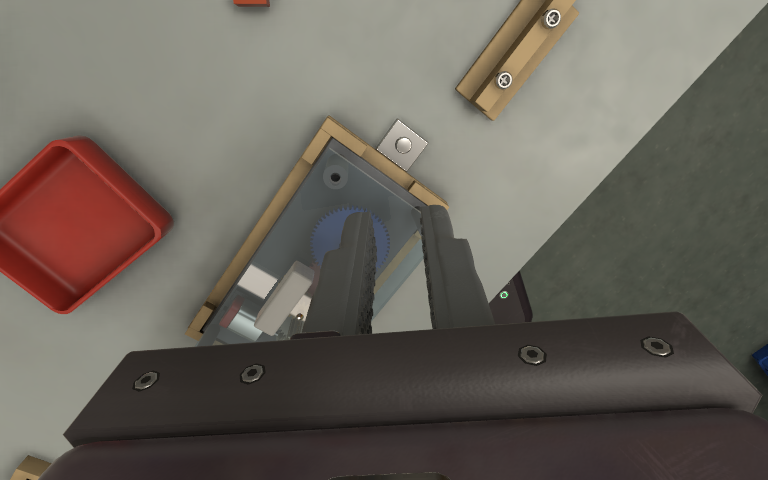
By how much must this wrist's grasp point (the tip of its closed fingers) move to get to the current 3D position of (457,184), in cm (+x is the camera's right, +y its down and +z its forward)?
(4.1, -3.1, 8.3)

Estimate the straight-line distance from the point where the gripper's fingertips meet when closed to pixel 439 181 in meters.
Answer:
0.09

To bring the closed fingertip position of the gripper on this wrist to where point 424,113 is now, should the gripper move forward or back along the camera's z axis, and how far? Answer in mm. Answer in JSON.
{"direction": "forward", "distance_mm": 66}

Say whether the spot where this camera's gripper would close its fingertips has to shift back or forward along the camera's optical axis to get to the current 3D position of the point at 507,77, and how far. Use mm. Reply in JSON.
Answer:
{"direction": "forward", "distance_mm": 44}

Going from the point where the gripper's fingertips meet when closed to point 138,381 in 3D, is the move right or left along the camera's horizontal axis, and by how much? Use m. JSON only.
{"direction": "left", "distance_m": 0.052}

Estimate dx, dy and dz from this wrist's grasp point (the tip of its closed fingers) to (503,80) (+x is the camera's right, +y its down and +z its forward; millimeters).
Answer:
(58, -81, 46)

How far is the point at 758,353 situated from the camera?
138.0 cm

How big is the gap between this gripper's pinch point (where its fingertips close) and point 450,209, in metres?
0.10

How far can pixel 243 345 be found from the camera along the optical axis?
0.260ft

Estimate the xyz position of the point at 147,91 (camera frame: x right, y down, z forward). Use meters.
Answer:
(-0.129, -0.081, 0.214)

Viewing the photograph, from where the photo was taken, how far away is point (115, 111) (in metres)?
0.22

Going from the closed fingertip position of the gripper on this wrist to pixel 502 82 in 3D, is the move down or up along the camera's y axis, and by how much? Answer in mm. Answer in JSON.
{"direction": "up", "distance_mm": 80}

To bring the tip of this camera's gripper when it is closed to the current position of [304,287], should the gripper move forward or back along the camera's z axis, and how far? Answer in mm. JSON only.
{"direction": "forward", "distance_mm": 35}

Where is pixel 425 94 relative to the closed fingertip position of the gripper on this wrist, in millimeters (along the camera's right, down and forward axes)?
(18, -79, 62)

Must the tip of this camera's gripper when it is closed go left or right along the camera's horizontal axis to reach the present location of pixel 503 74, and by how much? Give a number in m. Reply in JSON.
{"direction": "right", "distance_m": 0.057}

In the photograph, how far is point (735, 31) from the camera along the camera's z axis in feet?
0.74

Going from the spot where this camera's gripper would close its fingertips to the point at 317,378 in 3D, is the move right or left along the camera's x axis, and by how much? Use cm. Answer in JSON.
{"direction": "left", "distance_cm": 1.8}
